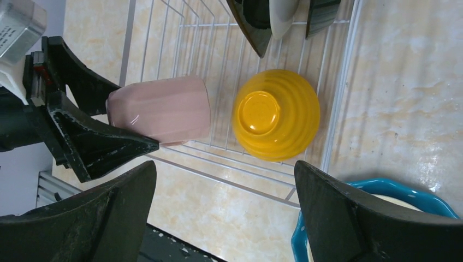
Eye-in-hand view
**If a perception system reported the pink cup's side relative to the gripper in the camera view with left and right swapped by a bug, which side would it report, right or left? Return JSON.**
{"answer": "right"}

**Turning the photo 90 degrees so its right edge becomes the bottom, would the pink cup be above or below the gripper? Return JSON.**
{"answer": "above"}

